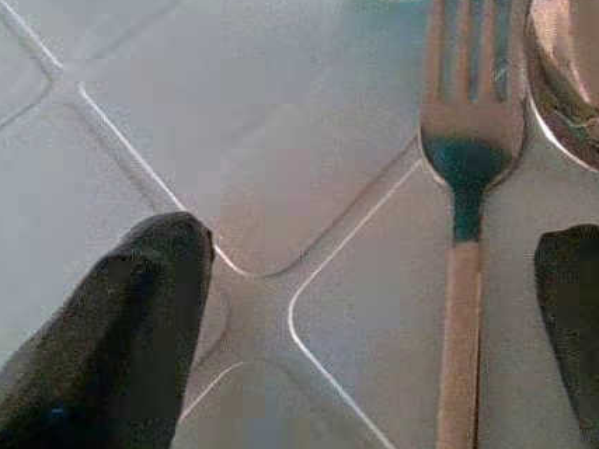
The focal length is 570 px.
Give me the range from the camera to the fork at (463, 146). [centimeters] 11.9 centimetres
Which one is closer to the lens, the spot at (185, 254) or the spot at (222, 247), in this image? The spot at (185, 254)
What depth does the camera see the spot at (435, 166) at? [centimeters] 11.9 centimetres
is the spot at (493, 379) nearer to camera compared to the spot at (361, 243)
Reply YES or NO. YES
